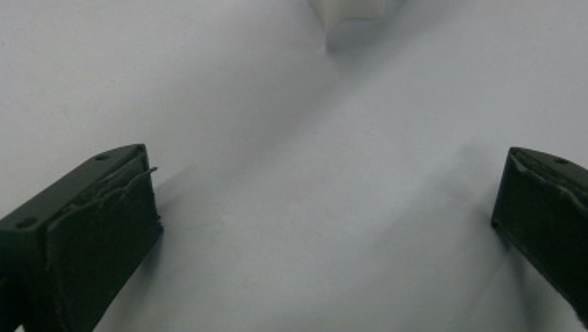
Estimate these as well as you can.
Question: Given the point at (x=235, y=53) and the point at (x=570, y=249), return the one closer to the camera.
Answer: point at (x=570, y=249)

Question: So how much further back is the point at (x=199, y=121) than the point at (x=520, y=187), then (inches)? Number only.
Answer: 1.4

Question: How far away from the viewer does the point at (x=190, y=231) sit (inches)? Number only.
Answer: 3.7

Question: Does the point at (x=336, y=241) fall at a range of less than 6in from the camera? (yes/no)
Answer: Yes.

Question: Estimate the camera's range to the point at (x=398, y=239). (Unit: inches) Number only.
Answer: 3.7

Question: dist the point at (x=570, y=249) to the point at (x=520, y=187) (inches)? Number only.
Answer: 0.6

